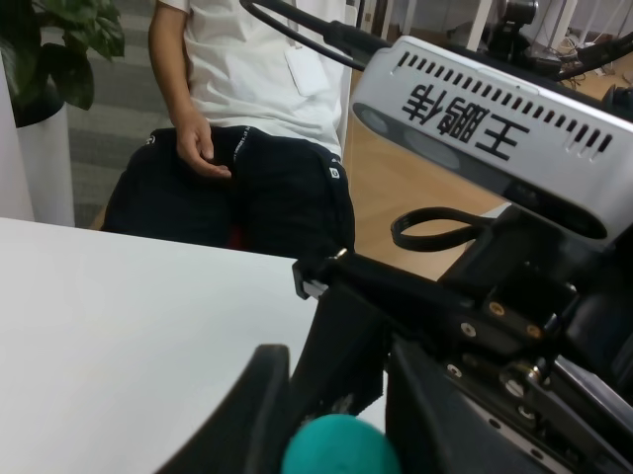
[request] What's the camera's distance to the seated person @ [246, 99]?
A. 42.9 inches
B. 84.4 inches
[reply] A. 42.9 inches
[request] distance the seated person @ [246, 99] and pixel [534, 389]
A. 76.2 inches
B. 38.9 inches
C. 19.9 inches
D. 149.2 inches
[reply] B. 38.9 inches
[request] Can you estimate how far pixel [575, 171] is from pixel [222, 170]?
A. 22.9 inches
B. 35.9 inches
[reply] B. 35.9 inches
